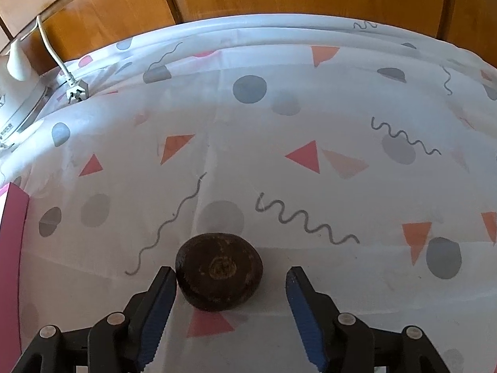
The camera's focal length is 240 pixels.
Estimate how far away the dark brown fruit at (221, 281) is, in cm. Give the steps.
Real span ≈ 4.0 cm
Edge pixels: (210, 233), (228, 308)
Span in pixels = √((228 - 210)² + (308 - 233)²) = 77 px
Depth = focal length · real span / span in pixels = 240 · 4.0 / 77 = 12.5 cm
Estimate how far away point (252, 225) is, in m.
0.149
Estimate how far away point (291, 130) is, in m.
0.178
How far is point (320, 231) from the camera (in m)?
0.138
